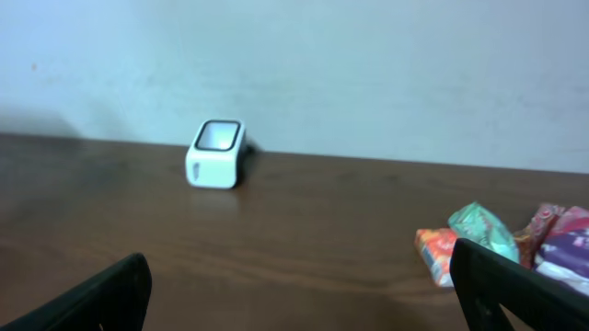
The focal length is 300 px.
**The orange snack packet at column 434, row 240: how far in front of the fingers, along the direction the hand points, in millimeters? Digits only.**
230

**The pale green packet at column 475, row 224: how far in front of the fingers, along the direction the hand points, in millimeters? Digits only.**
236

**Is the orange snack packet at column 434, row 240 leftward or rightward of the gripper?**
right

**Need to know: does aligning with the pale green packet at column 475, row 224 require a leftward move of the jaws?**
No

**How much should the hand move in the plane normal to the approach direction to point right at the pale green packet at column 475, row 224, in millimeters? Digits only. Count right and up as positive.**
228, -152

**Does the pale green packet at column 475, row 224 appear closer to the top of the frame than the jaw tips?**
Yes

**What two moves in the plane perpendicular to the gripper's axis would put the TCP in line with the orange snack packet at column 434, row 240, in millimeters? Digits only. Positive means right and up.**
178, -171

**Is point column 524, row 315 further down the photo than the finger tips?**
Yes

